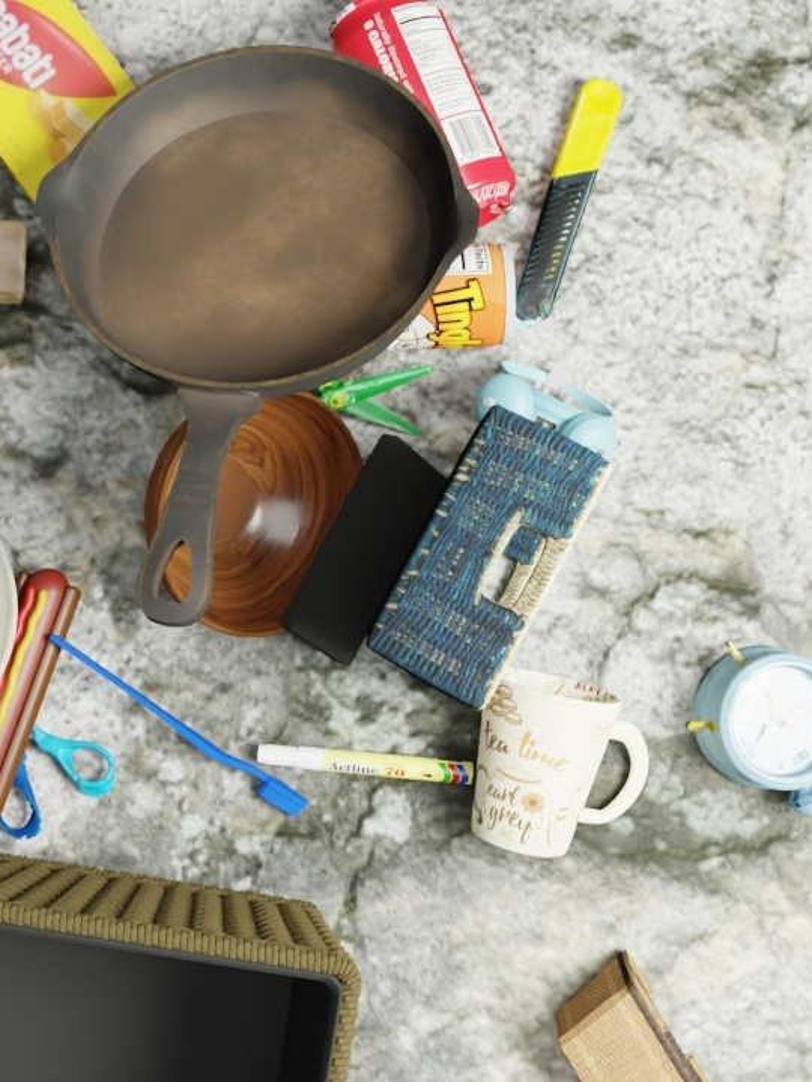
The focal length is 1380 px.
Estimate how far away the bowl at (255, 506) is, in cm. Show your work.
Edges: (314, 396), (203, 622)
Real size parallel to the image plane ≈ 15.0 cm
Apparent size = √((314 − 203)² + (622 − 396)²) = 252 px
Distance = focal length × real size / apparent size = 1380 × 15.0 / 252 = 82.1 cm
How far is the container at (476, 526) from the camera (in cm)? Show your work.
Edges: (553, 428), (420, 680)
Real size parallel to the image plane ≈ 15.9 cm
Apparent size = √((553 − 420)² + (680 − 428)²) = 285 px
Distance = focal length × real size / apparent size = 1380 × 15.9 / 285 = 77.0 cm
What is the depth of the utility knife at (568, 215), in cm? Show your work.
Edges: (605, 81), (524, 322)
Real size parallel to the image plane ≈ 16.0 cm
Apparent size = √((605 − 524)² + (322 − 81)²) = 254 px
Distance = focal length × real size / apparent size = 1380 × 16.0 / 254 = 86.9 cm
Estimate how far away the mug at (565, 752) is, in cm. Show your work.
Edges: (547, 674), (547, 858)
Real size parallel to the image plane ≈ 11.2 cm
Apparent size = 858 − 674 = 184 px
Distance = focal length × real size / apparent size = 1380 × 11.2 / 184 = 84.0 cm
